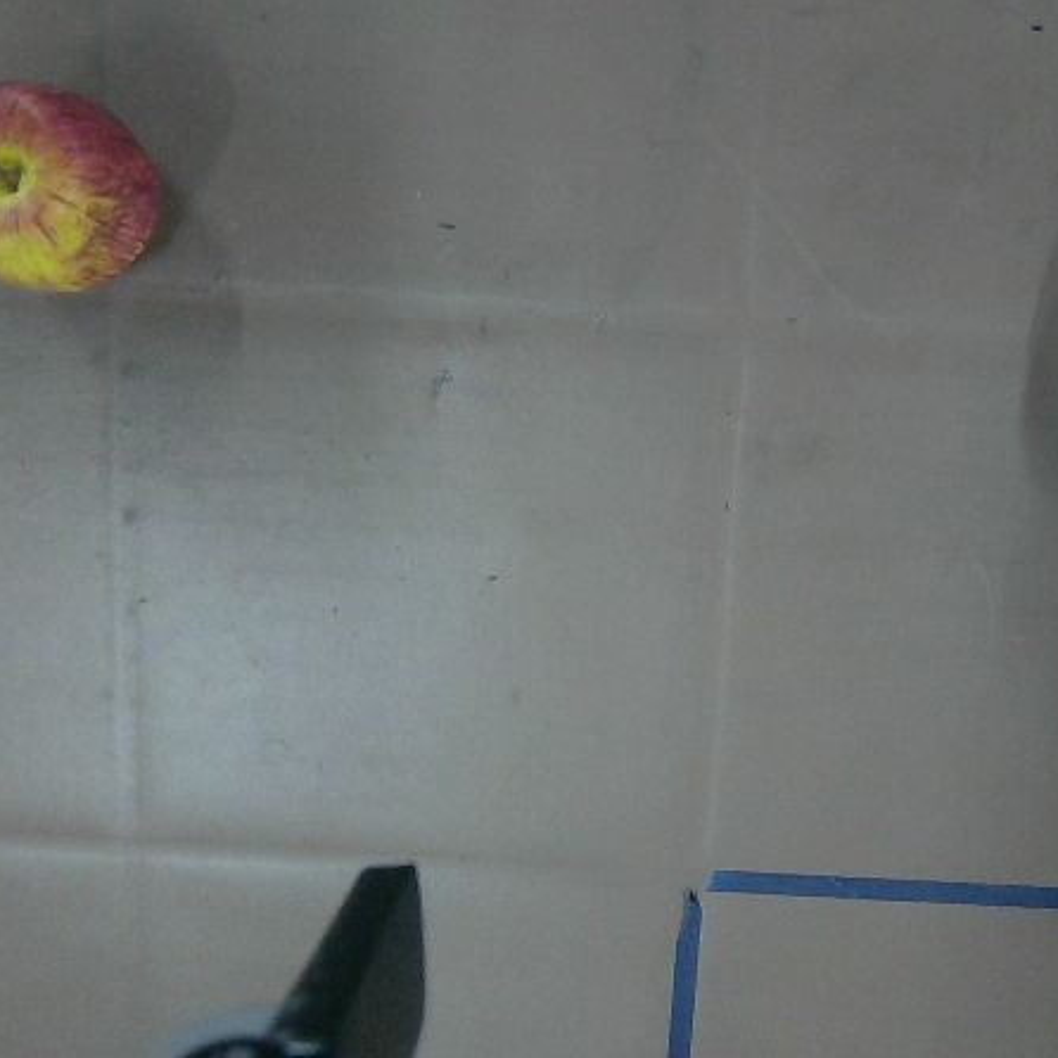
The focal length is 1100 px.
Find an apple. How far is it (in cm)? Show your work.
Position in the image: (43, 190)
Opposite edges: (16, 282), (64, 91)
Span in the image = sqrt((64 - 16)^2 + (282 - 91)^2) = 197 px
Real span ≈ 6.7 cm
Distance from the camera = focal length * real span / span in the image = 1100 * 6.7 / 197 = 37.4 cm
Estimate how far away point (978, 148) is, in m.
0.427
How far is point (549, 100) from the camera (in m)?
0.422
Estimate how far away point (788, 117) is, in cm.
42.5
